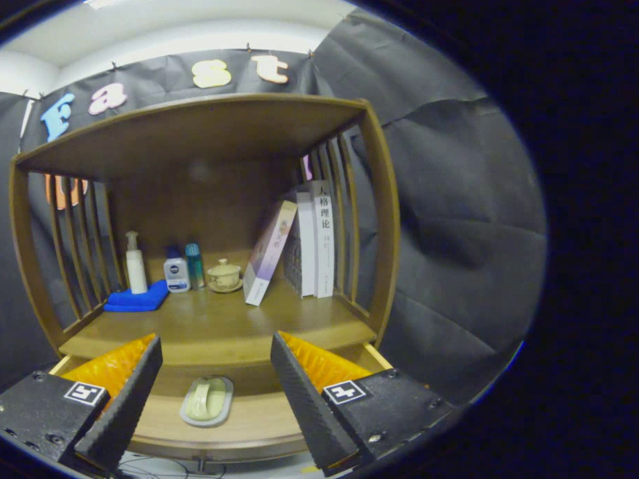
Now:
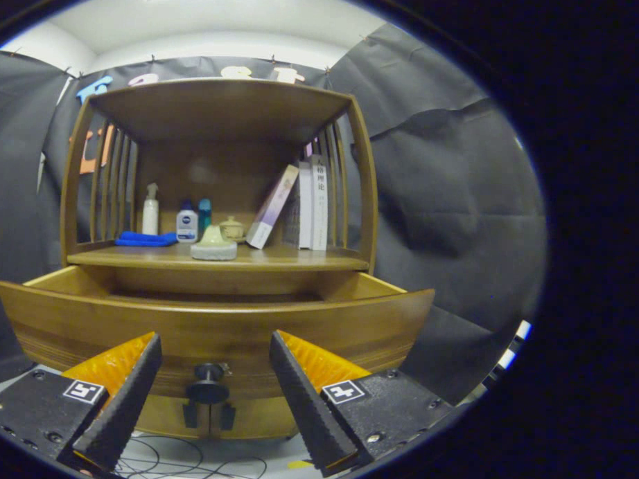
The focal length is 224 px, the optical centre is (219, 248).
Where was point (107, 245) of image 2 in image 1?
[96, 315]
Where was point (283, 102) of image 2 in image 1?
[269, 118]
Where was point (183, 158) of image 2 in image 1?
[158, 191]
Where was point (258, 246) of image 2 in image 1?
[255, 303]
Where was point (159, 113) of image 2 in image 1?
[111, 154]
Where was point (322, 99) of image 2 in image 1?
[326, 110]
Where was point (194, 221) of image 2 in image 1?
[183, 270]
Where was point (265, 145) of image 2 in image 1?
[254, 162]
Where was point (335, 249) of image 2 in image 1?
[342, 299]
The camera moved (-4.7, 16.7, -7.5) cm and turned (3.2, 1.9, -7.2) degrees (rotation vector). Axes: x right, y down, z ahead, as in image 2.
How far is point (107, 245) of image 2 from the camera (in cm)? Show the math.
In image 1: (96, 315)
Lens distortion: too large to triangulate
Depth by eye: about 49.3 cm
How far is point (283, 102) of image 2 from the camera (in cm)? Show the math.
In image 1: (269, 118)
Lens distortion: too large to triangulate
Depth by eye: about 36.8 cm
